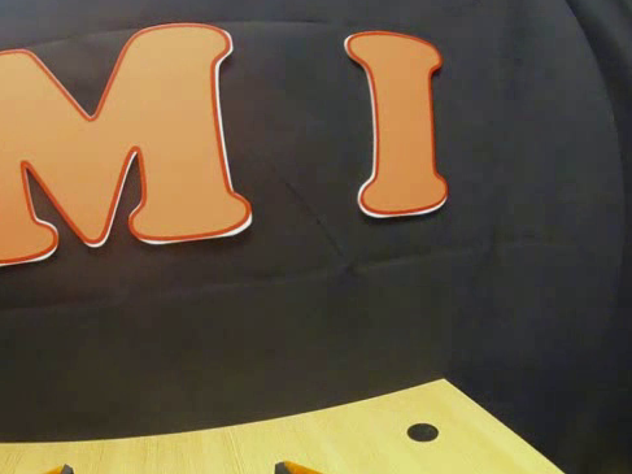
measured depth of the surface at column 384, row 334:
0.675 metres
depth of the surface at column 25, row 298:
0.448 metres
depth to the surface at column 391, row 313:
0.665 metres
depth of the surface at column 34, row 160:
0.407 metres
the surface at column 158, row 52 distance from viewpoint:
0.436 metres
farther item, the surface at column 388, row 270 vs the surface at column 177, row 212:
The surface at column 388, row 270
